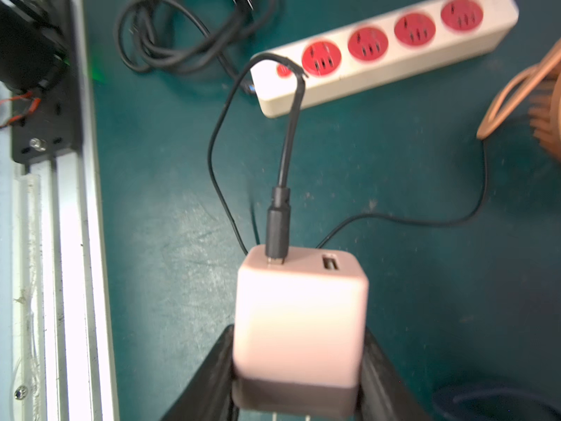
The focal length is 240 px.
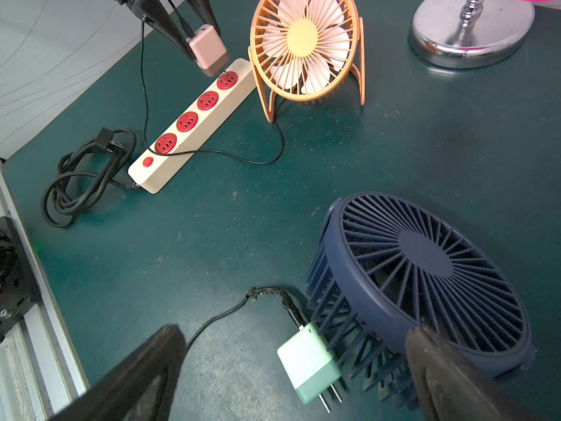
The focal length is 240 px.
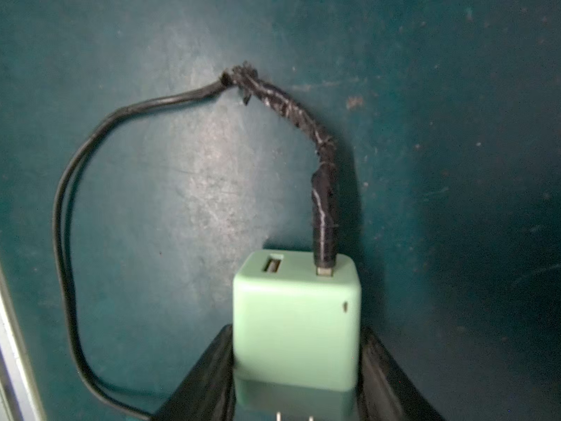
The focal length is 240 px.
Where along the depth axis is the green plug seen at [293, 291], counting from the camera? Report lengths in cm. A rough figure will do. 8 cm.
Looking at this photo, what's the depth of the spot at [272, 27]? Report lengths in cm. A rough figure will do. 9 cm.
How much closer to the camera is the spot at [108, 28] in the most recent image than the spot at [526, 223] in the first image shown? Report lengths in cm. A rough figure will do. 10 cm.
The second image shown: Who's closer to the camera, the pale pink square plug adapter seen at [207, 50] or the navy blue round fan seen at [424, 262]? The navy blue round fan.
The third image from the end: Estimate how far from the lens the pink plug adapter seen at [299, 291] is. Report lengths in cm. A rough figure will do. 7 cm.
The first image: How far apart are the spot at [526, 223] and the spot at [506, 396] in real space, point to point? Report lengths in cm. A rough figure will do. 14 cm.
